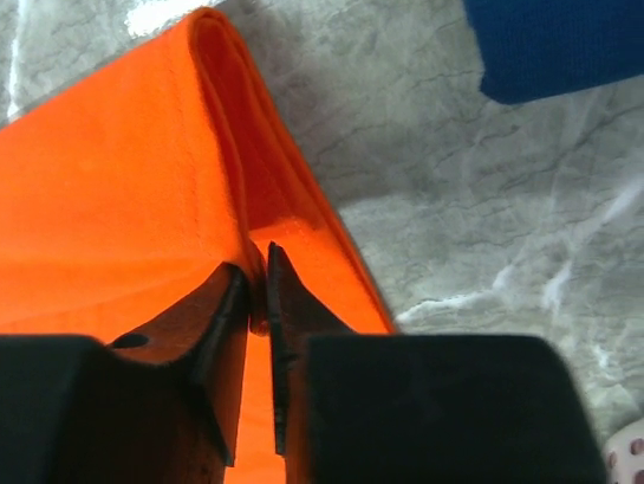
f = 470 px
Input: Determine how far the end effector tips are from the orange cloth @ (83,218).
Output: Around 9.5 cm, I'd say.
